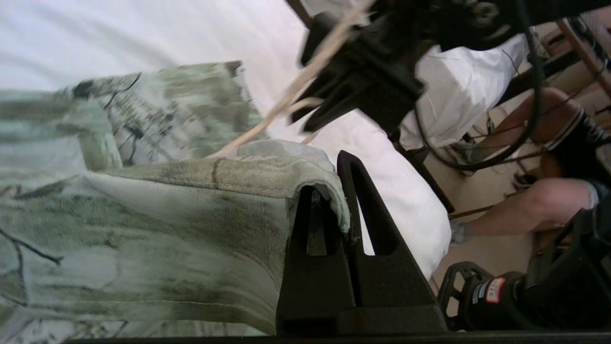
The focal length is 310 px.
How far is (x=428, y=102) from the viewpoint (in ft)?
3.12

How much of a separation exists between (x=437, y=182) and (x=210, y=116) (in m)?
1.43

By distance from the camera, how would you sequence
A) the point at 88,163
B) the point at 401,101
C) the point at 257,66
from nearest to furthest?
the point at 401,101
the point at 88,163
the point at 257,66

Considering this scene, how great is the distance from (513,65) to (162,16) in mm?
1094

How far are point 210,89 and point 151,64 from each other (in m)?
0.07

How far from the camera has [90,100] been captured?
29.8cm

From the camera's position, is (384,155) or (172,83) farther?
(384,155)

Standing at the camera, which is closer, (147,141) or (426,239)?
(147,141)

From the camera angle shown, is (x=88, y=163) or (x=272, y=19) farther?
(x=272, y=19)

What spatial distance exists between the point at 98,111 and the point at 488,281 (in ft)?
1.79

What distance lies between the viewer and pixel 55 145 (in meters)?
0.28

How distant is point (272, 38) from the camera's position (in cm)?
48.0

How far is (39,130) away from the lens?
0.896ft

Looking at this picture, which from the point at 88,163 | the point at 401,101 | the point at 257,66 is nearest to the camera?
the point at 401,101

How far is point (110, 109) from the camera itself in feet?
1.00

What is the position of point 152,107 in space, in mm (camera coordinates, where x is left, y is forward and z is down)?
(162, 328, -72)

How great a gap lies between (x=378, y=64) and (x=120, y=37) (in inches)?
12.51

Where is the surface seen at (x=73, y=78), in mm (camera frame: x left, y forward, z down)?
(237, 316, -99)

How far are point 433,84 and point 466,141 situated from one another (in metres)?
0.89

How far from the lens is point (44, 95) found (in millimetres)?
282

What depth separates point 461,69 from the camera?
0.85 metres

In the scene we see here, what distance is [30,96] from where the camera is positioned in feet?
0.91

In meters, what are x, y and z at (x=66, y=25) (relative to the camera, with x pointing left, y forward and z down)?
(0.256, 0.331, -0.161)
